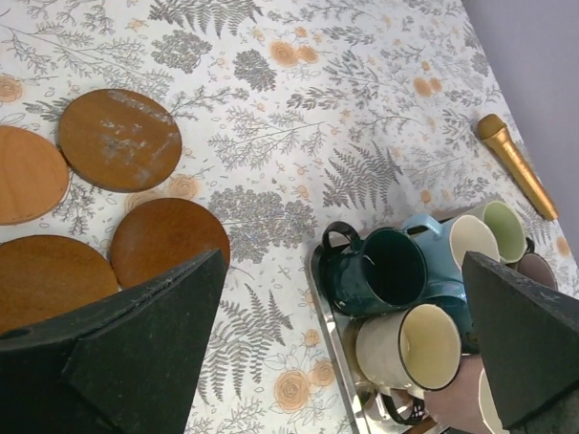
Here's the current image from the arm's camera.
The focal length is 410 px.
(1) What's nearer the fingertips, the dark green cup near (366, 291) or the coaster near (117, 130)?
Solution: The dark green cup
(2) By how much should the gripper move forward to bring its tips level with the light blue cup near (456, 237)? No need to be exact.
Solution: 20 centimeters
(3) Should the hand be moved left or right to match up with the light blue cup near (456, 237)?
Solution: Right
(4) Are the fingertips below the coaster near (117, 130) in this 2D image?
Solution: Yes
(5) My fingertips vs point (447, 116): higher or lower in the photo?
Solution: Lower
